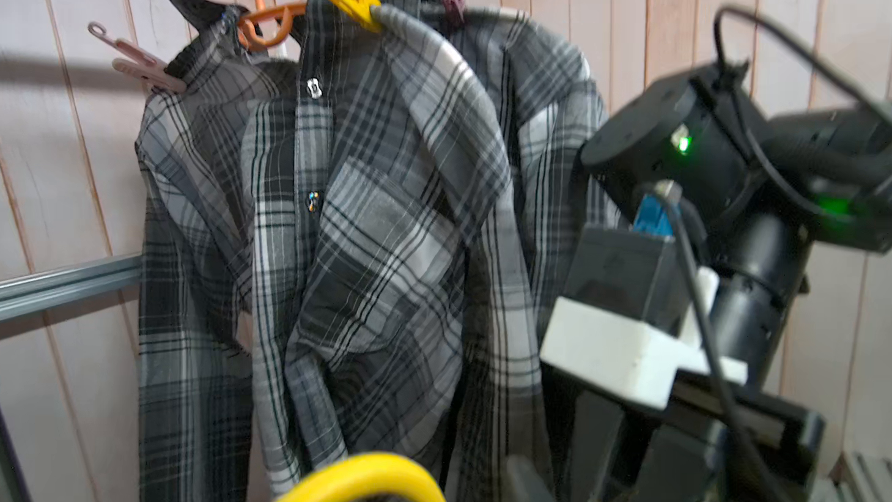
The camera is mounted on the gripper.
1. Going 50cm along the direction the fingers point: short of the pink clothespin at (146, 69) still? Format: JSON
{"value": false}
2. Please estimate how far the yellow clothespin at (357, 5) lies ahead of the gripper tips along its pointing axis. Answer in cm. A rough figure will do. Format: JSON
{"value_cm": 24}
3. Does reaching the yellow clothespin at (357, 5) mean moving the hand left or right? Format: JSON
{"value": "left"}
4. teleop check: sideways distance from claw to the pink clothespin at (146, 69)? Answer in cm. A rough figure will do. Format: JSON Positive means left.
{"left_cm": 25}
